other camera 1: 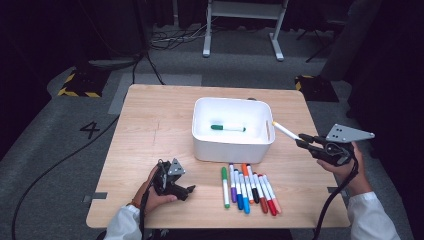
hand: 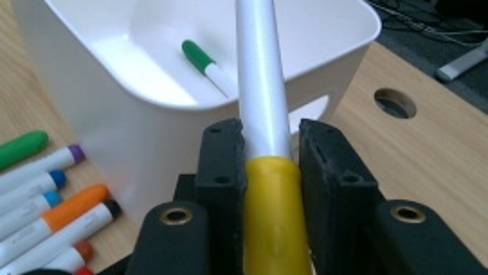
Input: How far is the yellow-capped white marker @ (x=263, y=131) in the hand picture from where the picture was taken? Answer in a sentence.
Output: It's 107mm away.
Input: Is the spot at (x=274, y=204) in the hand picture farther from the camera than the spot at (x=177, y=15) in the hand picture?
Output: No.
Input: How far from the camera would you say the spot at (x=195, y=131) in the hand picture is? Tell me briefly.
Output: About 177mm from the camera.
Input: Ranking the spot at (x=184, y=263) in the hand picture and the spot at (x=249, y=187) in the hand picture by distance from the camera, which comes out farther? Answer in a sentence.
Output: That's the spot at (x=249, y=187) in the hand picture.
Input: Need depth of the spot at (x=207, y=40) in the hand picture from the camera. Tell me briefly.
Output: 406mm.
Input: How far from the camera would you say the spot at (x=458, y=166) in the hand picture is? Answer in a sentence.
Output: The camera is 388mm from the spot at (x=458, y=166) in the hand picture.
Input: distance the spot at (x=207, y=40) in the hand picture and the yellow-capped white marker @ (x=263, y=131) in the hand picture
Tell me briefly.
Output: Best guess: 319mm.
